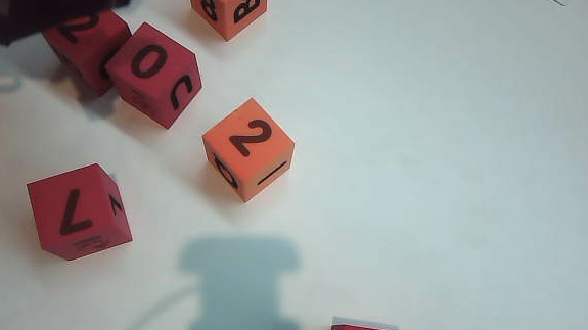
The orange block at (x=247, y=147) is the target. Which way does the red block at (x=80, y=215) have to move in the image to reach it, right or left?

right

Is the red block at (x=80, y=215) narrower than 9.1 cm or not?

yes

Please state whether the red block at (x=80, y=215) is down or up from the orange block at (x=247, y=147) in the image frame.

down

